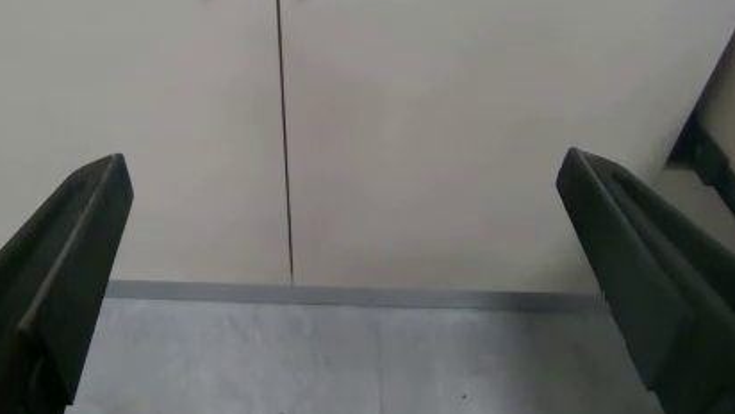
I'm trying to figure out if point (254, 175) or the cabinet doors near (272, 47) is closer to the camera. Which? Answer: Comparing point (254, 175) with the cabinet doors near (272, 47), the nearer to the camera is the cabinet doors near (272, 47).
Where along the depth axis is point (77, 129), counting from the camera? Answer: The camera's distance to point (77, 129) comes out to 60.4 cm.
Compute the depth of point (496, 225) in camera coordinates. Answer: The z-distance from the camera to point (496, 225) is 74.3 cm.
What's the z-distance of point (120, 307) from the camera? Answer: Point (120, 307) lies at roughly 91.1 cm from the camera.
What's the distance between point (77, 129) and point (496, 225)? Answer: Point (77, 129) and point (496, 225) sit about 50.7 cm from each other.
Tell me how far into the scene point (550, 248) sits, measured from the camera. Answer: Judging by eye, point (550, 248) is 77.6 cm from the camera.
